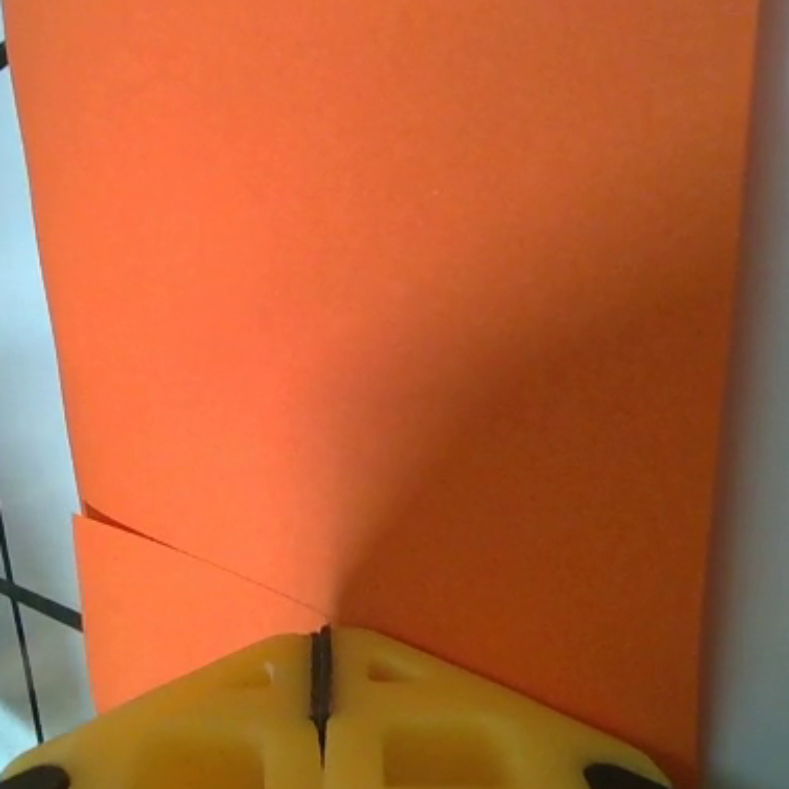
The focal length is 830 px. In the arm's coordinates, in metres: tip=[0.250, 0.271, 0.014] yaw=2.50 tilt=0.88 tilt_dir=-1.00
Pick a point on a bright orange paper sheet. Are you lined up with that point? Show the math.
Bright orange paper sheet: at (386, 136)
Going straight down, the gripper lands at: (342, 669)
Gap right in the picture ≈ 0.009 m
Gap up in the picture ≈ 0.058 m
Picture right, in the arm's axes = (cos(yaw), sin(yaw)) = (cos(2.50), sin(2.50)) = (-0.801, 0.598)
Picture up, in the arm's axes = (-sin(yaw), cos(yaw)) = (-0.598, -0.801)
Move = gap right × picture right + gap up × picture up = 0.009 × (-0.801, 0.598) + 0.058 × (-0.598, -0.801) = (-0.042, -0.041) m
Goal = tip + move = (0.250, 0.271) + (-0.042, -0.041) = (0.208, 0.230) m
Distance to move = √((-0.042)² + (-0.041)²) = 0.059 m
Lined up (within 0.02 m)? 0.059 ≥ 0.02, so no
